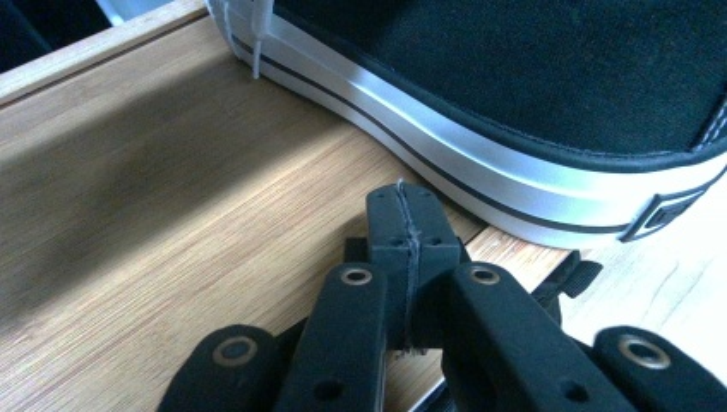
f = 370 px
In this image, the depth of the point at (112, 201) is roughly 5.2 in.
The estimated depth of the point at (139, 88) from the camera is 6.6 in.
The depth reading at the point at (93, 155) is 5.8 in.
